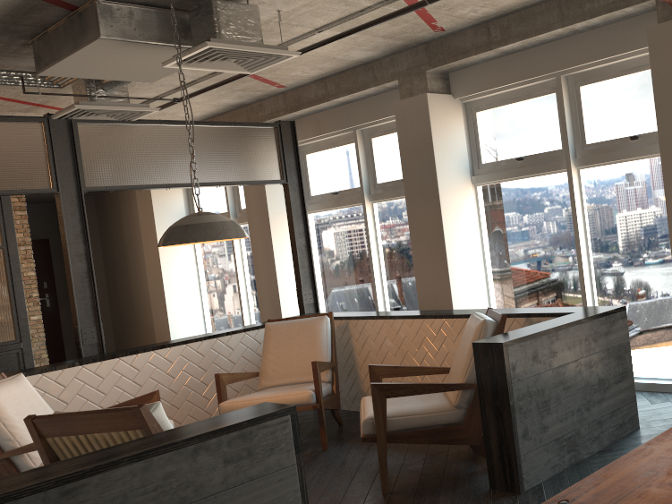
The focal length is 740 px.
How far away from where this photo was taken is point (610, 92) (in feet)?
18.3

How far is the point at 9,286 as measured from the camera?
7906 millimetres

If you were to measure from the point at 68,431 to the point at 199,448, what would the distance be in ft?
2.65

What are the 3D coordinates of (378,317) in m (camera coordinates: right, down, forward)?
(0.35, 0.53, 6.36)

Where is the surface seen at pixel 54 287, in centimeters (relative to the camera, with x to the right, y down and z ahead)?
(-426, 56, 1435)

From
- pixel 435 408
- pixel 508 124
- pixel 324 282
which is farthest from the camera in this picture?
pixel 324 282

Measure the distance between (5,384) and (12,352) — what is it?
2.70m

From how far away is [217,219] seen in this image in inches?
196

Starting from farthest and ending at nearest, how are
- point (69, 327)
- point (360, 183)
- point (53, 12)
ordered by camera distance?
point (69, 327) > point (360, 183) > point (53, 12)

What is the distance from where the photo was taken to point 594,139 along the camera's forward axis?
5.77 m

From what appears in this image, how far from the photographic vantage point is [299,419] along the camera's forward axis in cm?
688

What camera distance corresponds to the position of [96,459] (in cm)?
296

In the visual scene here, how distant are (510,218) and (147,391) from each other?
10.3 feet

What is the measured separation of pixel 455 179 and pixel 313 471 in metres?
2.82

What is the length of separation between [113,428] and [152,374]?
3.11 meters

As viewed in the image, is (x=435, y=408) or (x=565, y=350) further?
(x=435, y=408)

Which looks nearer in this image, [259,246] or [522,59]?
[522,59]

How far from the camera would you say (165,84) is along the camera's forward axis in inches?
308

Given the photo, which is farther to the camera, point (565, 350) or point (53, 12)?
point (53, 12)

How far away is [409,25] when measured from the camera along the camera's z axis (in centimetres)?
604

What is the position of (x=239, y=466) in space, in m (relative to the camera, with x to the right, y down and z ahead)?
(-0.33, 0.81, 3.12)

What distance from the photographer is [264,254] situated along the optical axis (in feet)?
30.0

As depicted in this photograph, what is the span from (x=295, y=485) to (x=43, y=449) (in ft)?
3.59
